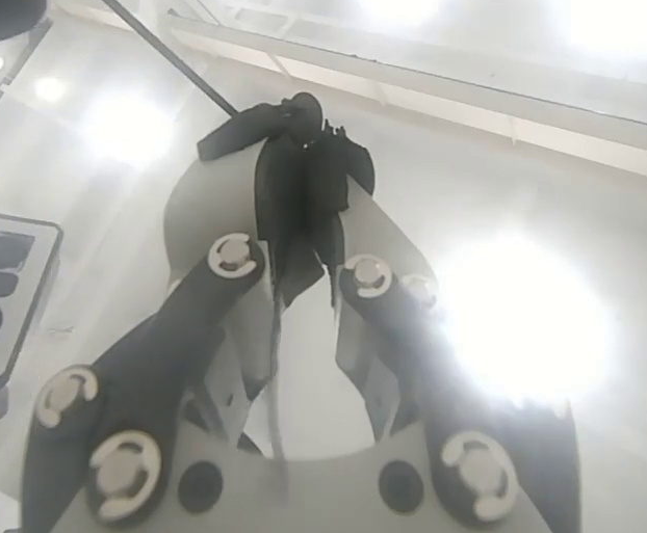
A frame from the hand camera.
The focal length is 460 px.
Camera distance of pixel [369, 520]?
approximately 0.07 m
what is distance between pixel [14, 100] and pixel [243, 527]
approximately 6.48 m
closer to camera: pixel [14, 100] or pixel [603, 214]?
pixel [603, 214]
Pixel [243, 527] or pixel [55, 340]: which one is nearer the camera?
pixel [243, 527]
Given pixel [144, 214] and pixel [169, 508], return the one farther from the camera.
pixel [144, 214]
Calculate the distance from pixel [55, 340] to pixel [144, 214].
approximately 1.24 m
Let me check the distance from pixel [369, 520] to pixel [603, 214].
approximately 3.04 m
